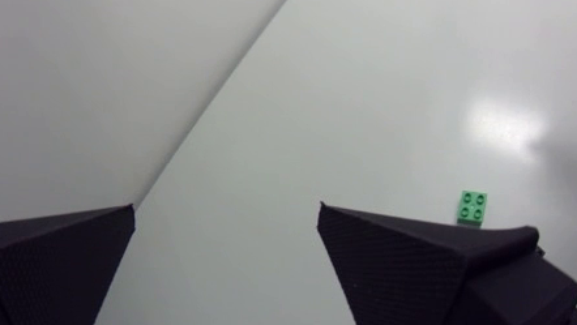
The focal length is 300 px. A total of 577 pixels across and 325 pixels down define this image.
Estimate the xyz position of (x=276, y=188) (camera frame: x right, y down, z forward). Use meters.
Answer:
(-0.018, 0.040, 0.455)

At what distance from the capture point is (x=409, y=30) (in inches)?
17.26

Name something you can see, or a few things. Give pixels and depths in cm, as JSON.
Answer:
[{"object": "green brick", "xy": [473, 206], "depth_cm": 27.6}]

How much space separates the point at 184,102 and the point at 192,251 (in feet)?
1.082

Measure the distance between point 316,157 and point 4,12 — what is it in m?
0.596

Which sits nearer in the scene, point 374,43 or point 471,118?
point 471,118

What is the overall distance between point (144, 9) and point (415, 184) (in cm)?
56.0

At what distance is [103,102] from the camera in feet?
1.620

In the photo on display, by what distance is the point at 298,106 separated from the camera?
0.504 m

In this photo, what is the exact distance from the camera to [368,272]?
8.4cm

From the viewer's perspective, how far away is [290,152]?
472mm

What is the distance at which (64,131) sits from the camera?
455 mm

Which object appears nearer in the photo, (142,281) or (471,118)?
(471,118)

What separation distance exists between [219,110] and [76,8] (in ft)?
1.208

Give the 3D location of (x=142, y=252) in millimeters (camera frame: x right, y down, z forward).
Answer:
(-296, 198, 552)

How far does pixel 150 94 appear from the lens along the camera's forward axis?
0.558 m

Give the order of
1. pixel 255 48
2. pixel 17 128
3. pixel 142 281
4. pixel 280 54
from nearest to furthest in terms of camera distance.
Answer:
pixel 17 128 → pixel 142 281 → pixel 280 54 → pixel 255 48

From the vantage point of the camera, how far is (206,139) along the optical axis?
1.977 feet
